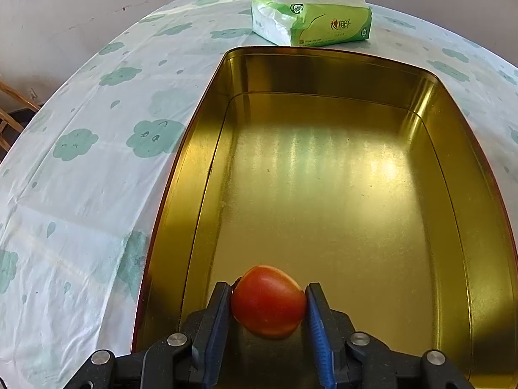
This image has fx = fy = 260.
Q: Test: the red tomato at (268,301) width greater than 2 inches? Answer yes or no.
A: no
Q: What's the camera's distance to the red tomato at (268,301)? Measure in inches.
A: 4.3
